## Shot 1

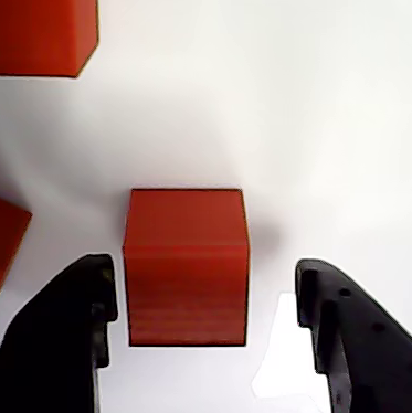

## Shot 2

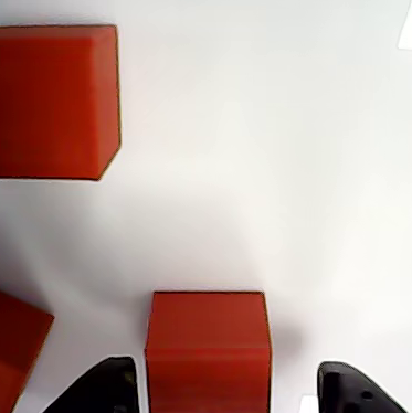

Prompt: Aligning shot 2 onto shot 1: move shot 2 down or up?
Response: Up.

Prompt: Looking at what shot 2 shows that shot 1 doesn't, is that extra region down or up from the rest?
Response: Up.

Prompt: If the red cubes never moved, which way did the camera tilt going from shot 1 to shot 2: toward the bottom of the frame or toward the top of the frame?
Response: Toward the top of the frame.

